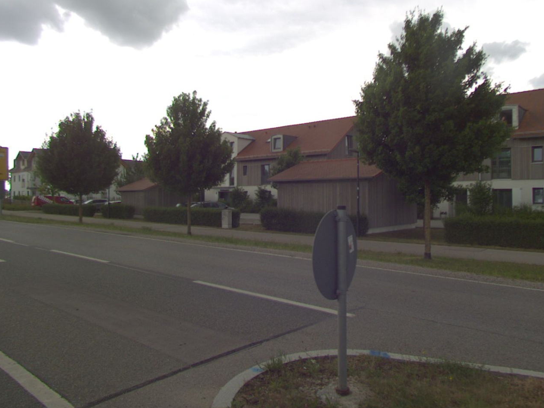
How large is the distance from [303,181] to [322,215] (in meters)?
2.88

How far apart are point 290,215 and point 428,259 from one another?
11.8 metres

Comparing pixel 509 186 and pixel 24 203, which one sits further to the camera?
pixel 24 203

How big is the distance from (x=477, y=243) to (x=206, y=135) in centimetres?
1259

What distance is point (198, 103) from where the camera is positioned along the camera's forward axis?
20692mm

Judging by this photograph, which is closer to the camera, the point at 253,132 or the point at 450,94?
the point at 450,94

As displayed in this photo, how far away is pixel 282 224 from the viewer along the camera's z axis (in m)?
24.3

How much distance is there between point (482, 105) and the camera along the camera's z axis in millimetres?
11664

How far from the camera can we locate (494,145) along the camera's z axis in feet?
36.6

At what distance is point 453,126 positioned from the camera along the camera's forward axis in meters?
11.0

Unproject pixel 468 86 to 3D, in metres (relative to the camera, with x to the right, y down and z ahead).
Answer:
(5.28, -3.08, 11.38)

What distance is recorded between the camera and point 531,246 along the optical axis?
607 inches

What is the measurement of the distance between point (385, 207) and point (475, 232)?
610cm

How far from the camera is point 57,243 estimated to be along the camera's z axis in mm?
12615

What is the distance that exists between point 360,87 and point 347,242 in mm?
7262

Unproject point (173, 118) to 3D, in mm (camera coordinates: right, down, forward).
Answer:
(-4829, -4038, 20786)

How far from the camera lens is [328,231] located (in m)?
22.6

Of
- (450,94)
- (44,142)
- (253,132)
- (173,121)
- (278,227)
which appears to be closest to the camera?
(450,94)

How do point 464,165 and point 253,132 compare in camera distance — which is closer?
point 464,165

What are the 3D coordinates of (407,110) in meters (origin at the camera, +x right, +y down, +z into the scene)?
(3.55, -2.39, 11.14)

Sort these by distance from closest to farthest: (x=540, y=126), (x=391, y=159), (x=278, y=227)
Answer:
1. (x=391, y=159)
2. (x=278, y=227)
3. (x=540, y=126)

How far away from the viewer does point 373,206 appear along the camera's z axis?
2205 centimetres

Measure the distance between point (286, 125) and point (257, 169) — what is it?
7.35m
